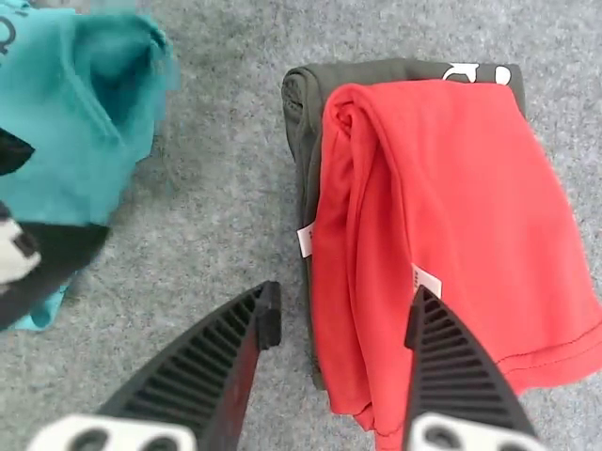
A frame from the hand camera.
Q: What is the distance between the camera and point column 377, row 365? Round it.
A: Approx. 18 centimetres.
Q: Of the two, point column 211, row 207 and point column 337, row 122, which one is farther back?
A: Point column 211, row 207.
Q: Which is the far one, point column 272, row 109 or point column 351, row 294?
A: Point column 272, row 109.
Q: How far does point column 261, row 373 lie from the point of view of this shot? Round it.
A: Approx. 22 centimetres.
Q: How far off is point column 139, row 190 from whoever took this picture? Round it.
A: Approx. 20 centimetres.
